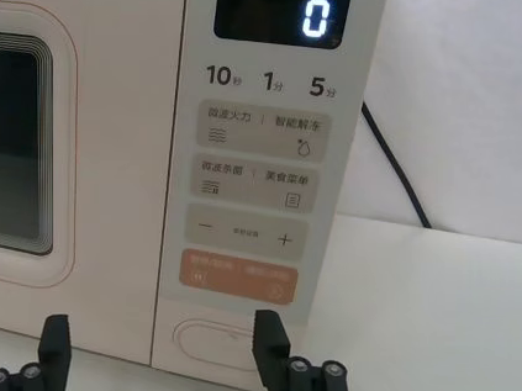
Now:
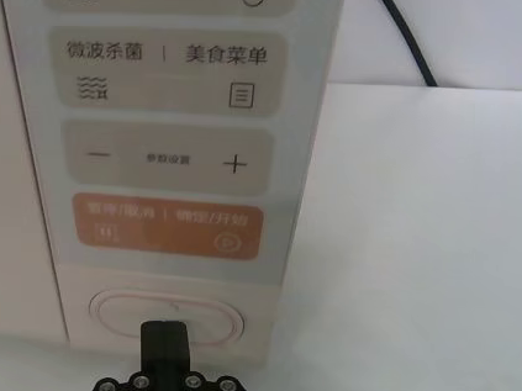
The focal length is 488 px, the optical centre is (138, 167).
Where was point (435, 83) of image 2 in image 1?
[429, 225]
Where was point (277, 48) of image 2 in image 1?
[313, 178]
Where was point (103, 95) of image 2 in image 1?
[215, 191]
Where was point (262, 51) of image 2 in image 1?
[305, 178]
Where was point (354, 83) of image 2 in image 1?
[364, 216]
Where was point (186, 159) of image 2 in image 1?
[256, 234]
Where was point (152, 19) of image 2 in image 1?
[250, 155]
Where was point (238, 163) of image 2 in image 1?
[286, 239]
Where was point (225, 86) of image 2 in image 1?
[284, 194]
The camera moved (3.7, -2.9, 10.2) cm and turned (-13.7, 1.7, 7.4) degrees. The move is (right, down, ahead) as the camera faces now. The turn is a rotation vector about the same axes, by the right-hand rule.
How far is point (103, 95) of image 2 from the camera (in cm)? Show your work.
In image 1: (215, 191)
Lens distortion: small
Without the rotation = (215, 191) rotated by (13.7, -1.7, -7.4) degrees = (196, 64)
Disparity in x = 196 - 103 = 93 px
Pixels from centre = 196 - 138 = 58 px
Depth = (focal length * move right - pixels from centre * move ahead) / disparity = (488 * 3.7 - 58 * 10.2) / 93 = (1805.6 - 591.6) / 93 = 1214 / 93 = 13.1 cm
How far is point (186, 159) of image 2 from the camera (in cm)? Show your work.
In image 1: (256, 234)
Lens distortion: small
Without the rotation = (256, 234) rotated by (13.7, -1.7, -7.4) degrees = (241, 102)
Disparity in y = 102 - 159 = -57 px
Pixels from centre = 102 - 167 = -65 px
Depth = (focal length * move down - pixels from centre * move ahead) / disparity = (488 * (-2.9) - (-65) * 10.2) / (-57) = (-1415.2 - (-663)) / (-57) = -752.2 / (-57) = 13.2 cm
